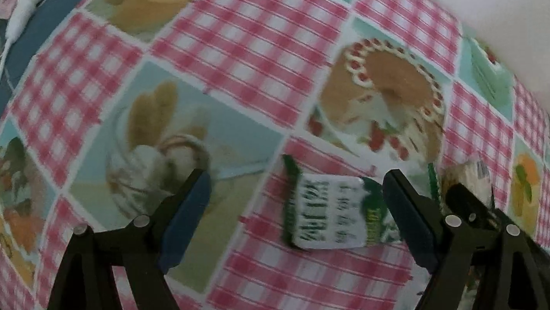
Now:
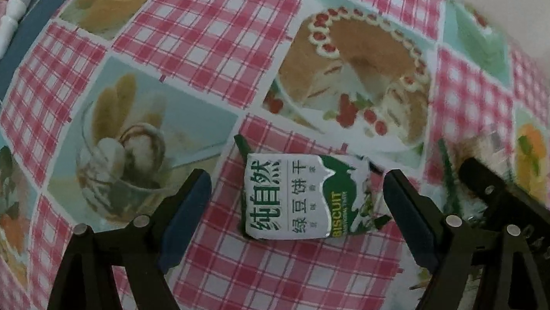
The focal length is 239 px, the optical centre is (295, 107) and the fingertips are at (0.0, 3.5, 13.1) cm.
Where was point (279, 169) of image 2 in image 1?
[328, 188]
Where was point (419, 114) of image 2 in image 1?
[434, 142]
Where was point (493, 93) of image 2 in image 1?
[497, 125]
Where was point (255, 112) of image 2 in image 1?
[298, 133]
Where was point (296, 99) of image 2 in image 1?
[335, 123]
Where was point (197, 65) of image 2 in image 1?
[241, 80]
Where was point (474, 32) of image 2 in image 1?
[485, 68]
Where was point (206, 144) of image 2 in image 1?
[251, 160]
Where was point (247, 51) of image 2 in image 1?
[289, 73]
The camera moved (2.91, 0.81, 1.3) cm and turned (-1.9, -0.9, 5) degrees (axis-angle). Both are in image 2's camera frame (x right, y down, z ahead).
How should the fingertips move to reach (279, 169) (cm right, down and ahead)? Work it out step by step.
Same point in image 1: (328, 188)
Lens distortion: small
Without the rotation = (328, 188) rotated by (1.9, 0.9, -5) degrees = (338, 176)
Disparity in x = 338 − 279 = 59 px
Pixels from centre = 338 − 295 = 43 px
Depth = (focal length × move right − pixels from centre × move ahead) / disparity = (239 × 2.91 − 43 × 1.3) / 59 = (695.49 − 55.9) / 59 = 639.59 / 59 = 10.8 cm
Right of the camera = (x − centre x) × depth / focal length = (279 − 295) × 10.8 / 239 = -0.7 cm
Down from the camera = (y − centre y) × depth / focal length = (169 − 107) × 10.8 / 239 = 2.8 cm
From the fingertips = (right, down, depth) − fingertips = (-0.7, 2.8, 10.8) − (0.0, 3.5, 13.1) = (-0.7, -0.7, -2.3) cm
Is that point where the fingertips would close? maybe
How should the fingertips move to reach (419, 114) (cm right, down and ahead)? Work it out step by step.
Same point in image 1: (434, 142)
Lens distortion: too large to triangulate
Estimated depth ≈ 15.8 cm
Right of the camera ≈ 9.0 cm
Down from the camera ≈ 0.5 cm
From the fingertips = (right, down, depth) − fingertips = (9.0, 0.5, 15.8) − (0.0, 3.5, 13.1) = (9.0, -3.0, 2.7) cm
Is that point where the fingertips would close? no
